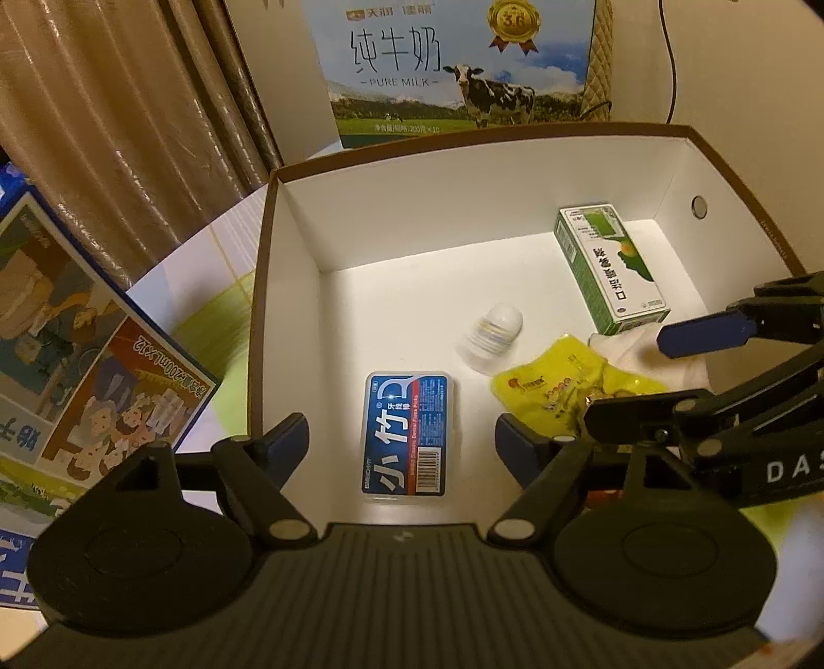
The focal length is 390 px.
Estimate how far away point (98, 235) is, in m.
0.958
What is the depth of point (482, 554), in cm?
5.3
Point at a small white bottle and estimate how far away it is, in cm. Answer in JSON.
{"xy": [492, 335], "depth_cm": 26.5}
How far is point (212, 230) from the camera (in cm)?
39.3
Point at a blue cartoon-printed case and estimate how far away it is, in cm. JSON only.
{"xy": [78, 361], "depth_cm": 16.0}
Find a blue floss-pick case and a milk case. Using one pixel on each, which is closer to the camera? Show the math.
Blue floss-pick case: at (405, 435), depth ≈ 22.2 cm
Milk case: at (459, 67), depth ≈ 31.1 cm
Compare the depths: 22.2 < 31.1
Closer: blue floss-pick case
